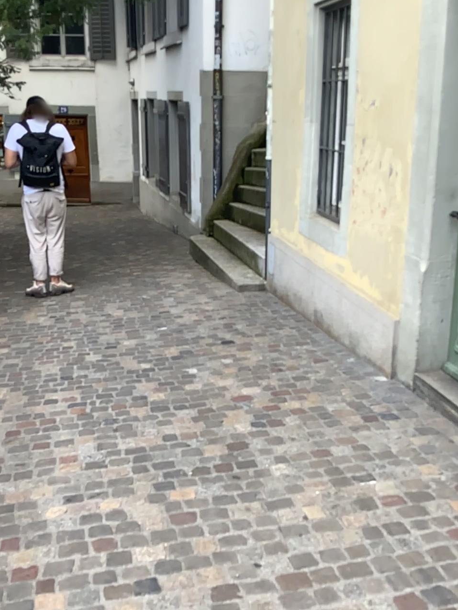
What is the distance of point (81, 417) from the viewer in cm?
384

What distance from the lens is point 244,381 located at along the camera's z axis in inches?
168

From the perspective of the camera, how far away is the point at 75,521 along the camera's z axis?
2814 mm

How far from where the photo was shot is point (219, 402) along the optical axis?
13.0ft

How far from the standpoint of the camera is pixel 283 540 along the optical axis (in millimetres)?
2611

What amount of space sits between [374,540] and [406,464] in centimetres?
64

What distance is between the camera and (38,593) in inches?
93.2

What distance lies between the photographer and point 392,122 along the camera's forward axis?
4.15 meters

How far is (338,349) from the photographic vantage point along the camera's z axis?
4.80 meters

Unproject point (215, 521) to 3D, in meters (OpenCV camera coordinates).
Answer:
(-0.05, 0.80, 2.76)

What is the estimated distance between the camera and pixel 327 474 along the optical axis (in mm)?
3099

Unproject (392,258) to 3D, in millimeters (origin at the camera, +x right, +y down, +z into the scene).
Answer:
(890, -249, 4168)

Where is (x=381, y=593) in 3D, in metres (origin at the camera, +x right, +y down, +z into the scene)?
(0.46, 0.88, 2.28)
